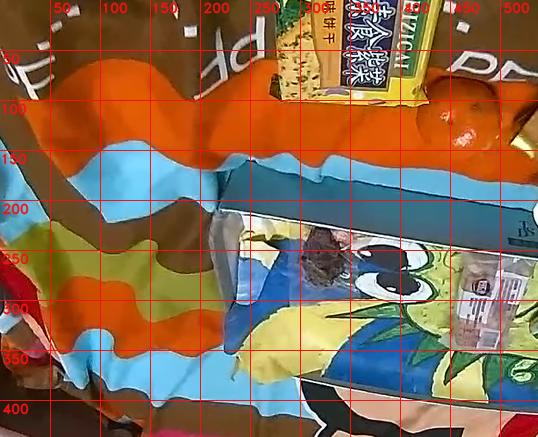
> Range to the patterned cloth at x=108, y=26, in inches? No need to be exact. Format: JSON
{"value_in": 7}
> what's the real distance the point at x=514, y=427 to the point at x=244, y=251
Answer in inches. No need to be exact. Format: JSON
{"value_in": 13}
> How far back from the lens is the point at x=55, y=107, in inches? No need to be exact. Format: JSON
{"value_in": 8}
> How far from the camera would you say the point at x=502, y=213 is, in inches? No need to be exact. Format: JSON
{"value_in": 11}
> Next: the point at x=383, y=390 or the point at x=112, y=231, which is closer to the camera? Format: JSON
{"value": "point at x=112, y=231"}
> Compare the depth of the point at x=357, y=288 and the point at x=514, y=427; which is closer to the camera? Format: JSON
{"value": "point at x=357, y=288"}
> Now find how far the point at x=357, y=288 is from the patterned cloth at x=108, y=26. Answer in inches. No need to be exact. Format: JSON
{"value_in": 11}
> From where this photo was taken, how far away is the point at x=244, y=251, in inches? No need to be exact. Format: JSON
{"value_in": 14}
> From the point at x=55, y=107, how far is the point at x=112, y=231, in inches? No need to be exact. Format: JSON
{"value_in": 6}
